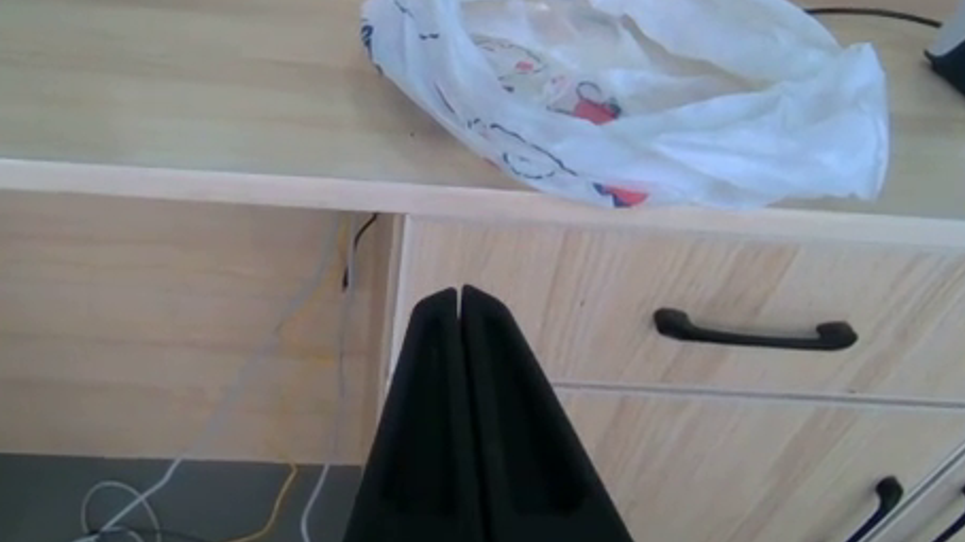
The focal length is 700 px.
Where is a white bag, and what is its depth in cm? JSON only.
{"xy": [611, 62], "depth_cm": 48.3}
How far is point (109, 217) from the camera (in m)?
0.912
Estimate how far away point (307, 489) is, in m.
1.230
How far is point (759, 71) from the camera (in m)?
0.432
